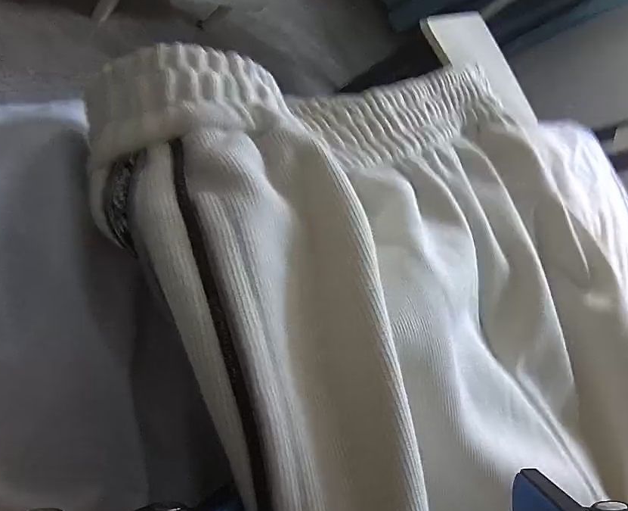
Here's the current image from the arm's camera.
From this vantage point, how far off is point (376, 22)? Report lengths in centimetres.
195.4 cm.
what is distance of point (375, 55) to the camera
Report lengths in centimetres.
183.5 cm.
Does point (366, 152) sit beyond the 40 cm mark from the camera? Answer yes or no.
No.
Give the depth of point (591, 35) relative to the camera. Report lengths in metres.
1.798 m.
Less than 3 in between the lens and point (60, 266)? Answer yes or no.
No.
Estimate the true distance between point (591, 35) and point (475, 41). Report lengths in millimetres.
857 mm.
